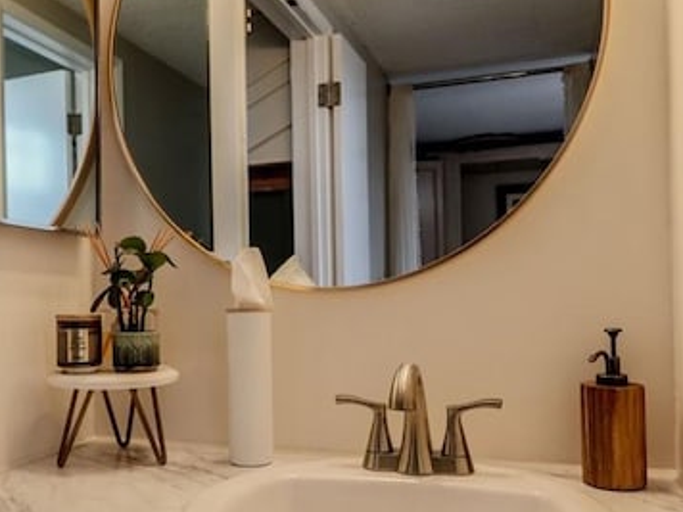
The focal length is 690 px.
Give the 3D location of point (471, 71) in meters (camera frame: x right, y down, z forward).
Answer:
(0.19, -0.27, 1.07)

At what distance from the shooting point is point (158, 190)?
1.19 metres

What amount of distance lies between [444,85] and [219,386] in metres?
0.59

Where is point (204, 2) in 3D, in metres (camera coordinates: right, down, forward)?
(-0.24, -0.43, 1.20)

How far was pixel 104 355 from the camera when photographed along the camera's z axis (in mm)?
1067

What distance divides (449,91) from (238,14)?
376 mm

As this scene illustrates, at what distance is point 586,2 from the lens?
40.6 inches

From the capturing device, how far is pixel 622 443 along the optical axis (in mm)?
888

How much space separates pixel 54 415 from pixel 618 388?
848mm

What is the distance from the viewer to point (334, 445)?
1.08m

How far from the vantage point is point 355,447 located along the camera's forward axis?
3.51 feet

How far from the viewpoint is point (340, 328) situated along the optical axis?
1084 mm

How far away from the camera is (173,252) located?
1.17 metres

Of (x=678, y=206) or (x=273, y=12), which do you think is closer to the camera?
(x=678, y=206)

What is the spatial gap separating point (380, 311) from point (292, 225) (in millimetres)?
198

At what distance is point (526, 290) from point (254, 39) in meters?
0.59

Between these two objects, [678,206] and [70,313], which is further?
[70,313]

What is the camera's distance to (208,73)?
1.19 m

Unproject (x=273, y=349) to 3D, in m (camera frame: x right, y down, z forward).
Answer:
(-0.11, 0.15, 1.11)

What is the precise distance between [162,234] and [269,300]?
259 millimetres
